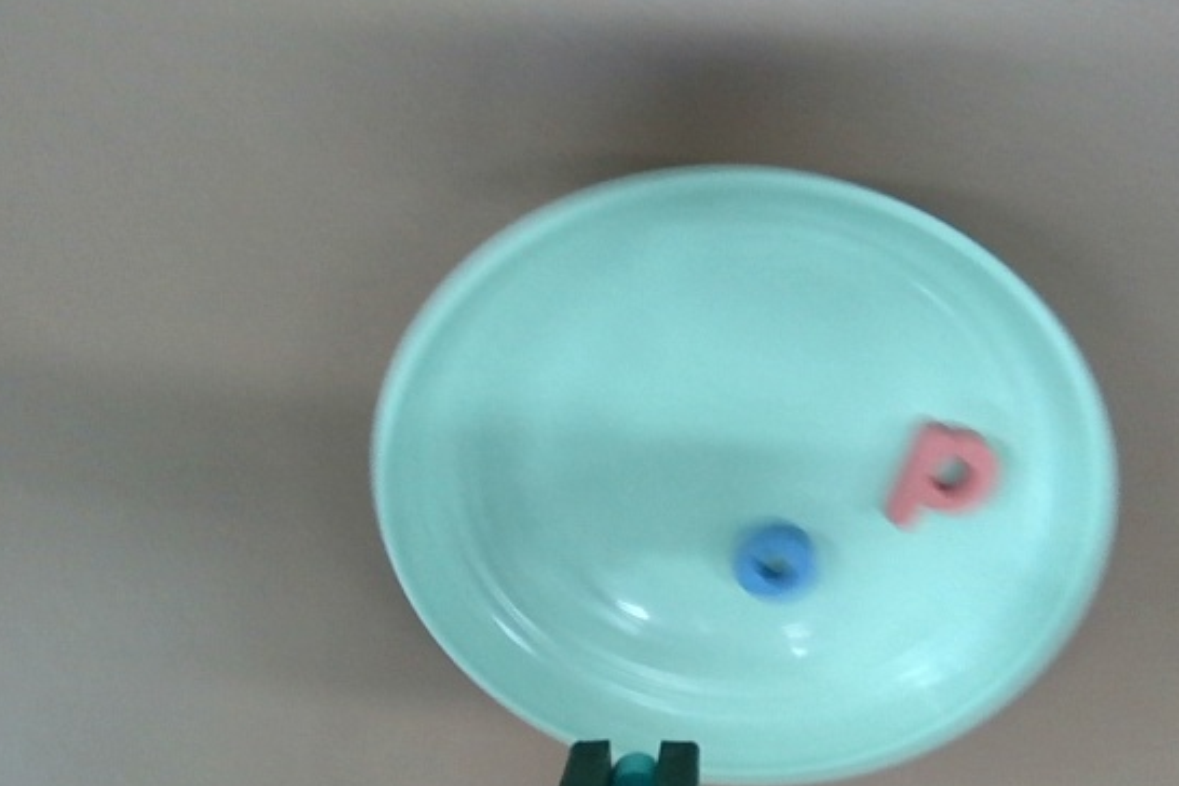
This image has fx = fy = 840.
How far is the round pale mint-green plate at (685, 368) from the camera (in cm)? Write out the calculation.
Actual size ~ 19.3 cm
Edges: (389, 373), (1101, 571)
Apparent size = sqrt((1101 - 389)**2 + (571 - 373)**2) = 739 px
Distance from the camera = focal length * actual size / apparent size = 840 * 19.3 / 739 = 21.9 cm
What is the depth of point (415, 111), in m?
0.202
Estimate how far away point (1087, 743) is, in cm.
29.7
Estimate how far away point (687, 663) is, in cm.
28.0
